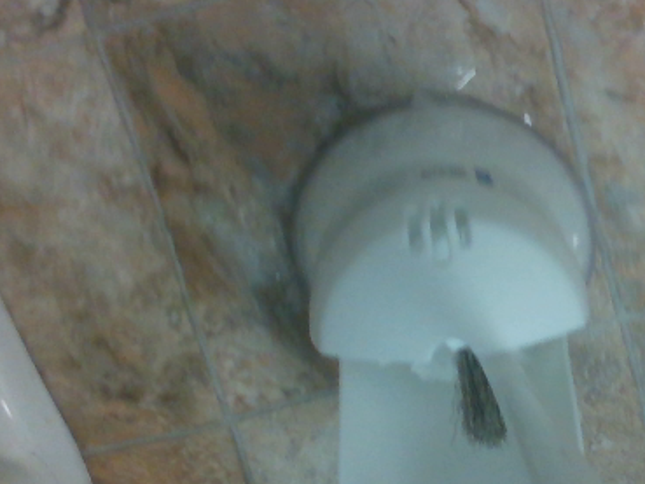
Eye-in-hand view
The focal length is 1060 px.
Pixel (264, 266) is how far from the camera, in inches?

Approximately 19.1 inches.

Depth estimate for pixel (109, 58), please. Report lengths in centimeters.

Approximately 47.6 centimeters.

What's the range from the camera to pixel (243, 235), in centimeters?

Approximately 48.5 centimeters.

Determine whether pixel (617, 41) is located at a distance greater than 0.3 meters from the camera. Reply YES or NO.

YES.

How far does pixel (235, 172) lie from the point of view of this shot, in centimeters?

Approximately 48.0 centimeters.

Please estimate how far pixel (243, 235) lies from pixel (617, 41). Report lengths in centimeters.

Approximately 18.4 centimeters.

